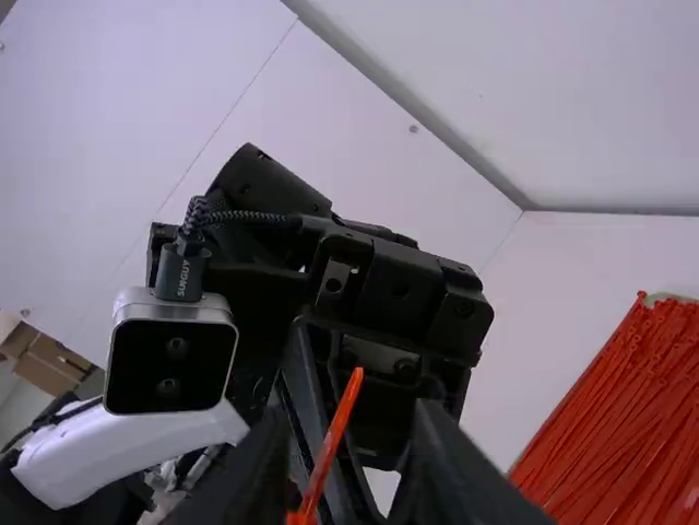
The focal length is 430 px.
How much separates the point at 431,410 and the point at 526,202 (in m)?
0.923

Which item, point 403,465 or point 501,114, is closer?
point 403,465

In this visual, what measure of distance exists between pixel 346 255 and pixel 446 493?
0.327 feet

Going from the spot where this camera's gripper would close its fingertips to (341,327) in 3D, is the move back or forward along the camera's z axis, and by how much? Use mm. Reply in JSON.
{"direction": "forward", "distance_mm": 55}

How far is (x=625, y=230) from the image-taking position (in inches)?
25.26

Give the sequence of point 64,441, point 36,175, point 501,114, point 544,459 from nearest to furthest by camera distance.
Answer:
point 64,441
point 544,459
point 501,114
point 36,175

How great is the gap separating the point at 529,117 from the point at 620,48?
0.713 feet

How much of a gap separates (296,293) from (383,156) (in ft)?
2.406

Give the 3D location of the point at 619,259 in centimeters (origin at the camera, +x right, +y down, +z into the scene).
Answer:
(38.8, -1.1, 61.4)

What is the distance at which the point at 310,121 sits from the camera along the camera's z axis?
828 millimetres

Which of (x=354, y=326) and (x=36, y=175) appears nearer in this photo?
(x=354, y=326)

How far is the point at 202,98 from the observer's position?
31.02 inches

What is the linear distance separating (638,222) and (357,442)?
65.2 cm

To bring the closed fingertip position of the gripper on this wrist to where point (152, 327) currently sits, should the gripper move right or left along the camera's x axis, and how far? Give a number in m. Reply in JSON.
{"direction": "left", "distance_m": 0.067}

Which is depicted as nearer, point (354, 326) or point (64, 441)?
point (354, 326)

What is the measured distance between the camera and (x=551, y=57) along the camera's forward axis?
1.684 feet

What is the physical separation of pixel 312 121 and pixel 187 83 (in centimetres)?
23.8

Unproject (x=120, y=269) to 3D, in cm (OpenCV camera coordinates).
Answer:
(-43.4, 0.4, 80.4)

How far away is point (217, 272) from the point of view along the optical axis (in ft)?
0.542

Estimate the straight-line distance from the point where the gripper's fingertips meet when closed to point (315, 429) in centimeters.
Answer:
3.4

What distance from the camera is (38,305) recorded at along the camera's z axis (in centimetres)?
79.1

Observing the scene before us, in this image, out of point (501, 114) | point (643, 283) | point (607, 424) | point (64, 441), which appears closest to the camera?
point (64, 441)

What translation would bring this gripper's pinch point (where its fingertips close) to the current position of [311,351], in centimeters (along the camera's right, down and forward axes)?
(-1.3, -0.7, 4.6)

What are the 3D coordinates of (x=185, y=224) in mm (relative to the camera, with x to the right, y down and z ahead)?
(-58, -15, 150)

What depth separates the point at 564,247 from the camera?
73.9cm

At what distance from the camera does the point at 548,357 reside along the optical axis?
61.2 cm

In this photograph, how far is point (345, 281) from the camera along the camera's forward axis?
0.161 meters
